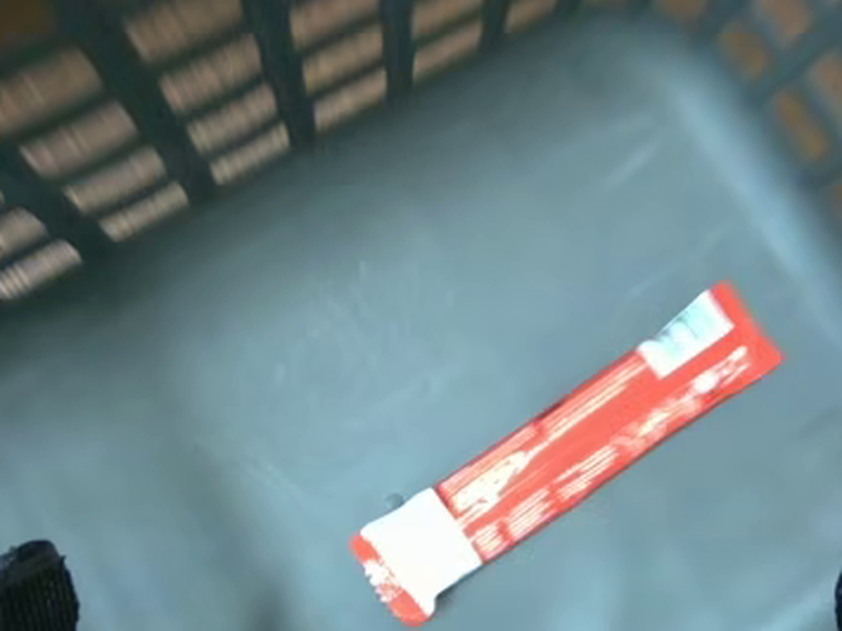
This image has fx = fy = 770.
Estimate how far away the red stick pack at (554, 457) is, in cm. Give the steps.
Actual size ≈ 15.5 cm
Edges: (376, 587), (748, 317)
Apparent size = √((748 − 376)² + (587 − 317)²) = 460 px
Depth = focal length × actual size ÷ apparent size = 770 × 15.5 ÷ 460 = 25.9 cm
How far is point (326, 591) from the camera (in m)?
0.24
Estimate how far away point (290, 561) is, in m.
0.24
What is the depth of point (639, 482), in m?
0.26
